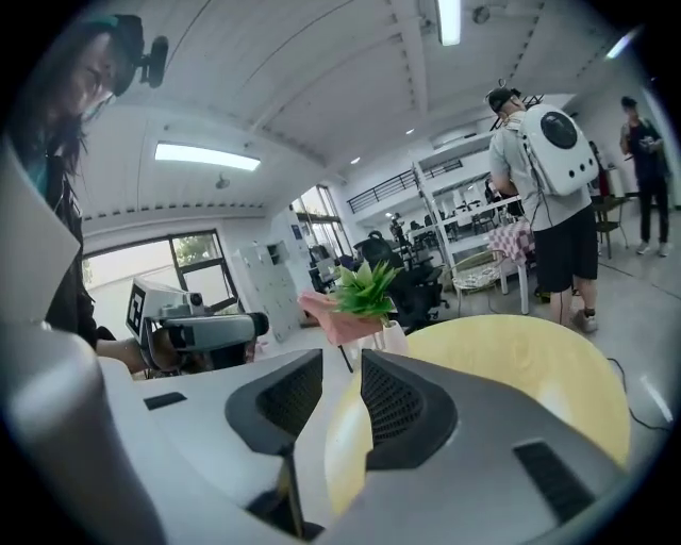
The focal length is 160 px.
Work out how far the point at (326,337) is from the camera's viewpoint.
=> 2.41 m
The point at (286,277) and the point at (339,159): which is further from the camera?
=> the point at (286,277)
Is it the case that the point at (294,218) is closer to the camera than the point at (283,128)? (yes/no)
=> no
Of the point at (354,121) and the point at (266,249), which is a longer way from the camera?
=> the point at (266,249)
Roughly how far is the point at (326,337) from the point at (283,128) in the actual scene?
=> 3.04 m
